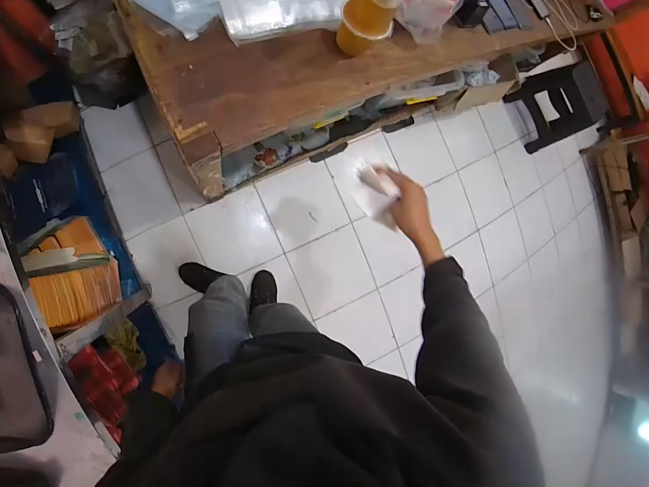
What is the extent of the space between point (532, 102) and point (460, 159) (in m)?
0.671

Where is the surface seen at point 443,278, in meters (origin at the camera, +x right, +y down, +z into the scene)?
(0.176, 0.052, 0.500)

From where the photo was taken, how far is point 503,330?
1807 mm

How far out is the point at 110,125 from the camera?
47.90 inches

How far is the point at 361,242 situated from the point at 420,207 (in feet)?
3.098

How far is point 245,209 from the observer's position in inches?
53.11

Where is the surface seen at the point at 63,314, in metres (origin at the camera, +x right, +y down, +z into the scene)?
(-0.817, 0.242, 0.887)

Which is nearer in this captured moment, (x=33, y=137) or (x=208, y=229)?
(x=33, y=137)

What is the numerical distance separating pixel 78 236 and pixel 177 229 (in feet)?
1.319

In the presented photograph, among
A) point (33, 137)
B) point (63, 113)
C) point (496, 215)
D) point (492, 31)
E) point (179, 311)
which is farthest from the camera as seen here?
point (496, 215)

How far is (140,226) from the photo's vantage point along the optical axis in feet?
4.208

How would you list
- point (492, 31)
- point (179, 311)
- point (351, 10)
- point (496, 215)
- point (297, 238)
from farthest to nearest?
point (496, 215) → point (297, 238) → point (179, 311) → point (492, 31) → point (351, 10)

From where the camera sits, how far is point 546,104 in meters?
1.738

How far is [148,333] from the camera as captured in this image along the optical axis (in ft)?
3.696

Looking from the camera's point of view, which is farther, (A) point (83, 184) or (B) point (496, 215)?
(B) point (496, 215)

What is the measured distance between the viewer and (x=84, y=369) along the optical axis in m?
0.879

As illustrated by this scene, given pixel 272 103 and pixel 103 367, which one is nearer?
pixel 272 103

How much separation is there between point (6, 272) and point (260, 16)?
0.658 meters

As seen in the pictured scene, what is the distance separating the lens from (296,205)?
56.41 inches

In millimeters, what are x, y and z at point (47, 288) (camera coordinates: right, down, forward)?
(-870, 158, 865)

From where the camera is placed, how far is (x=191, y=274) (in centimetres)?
128.3

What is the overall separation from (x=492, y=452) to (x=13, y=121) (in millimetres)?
1419

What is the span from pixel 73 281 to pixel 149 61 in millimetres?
795
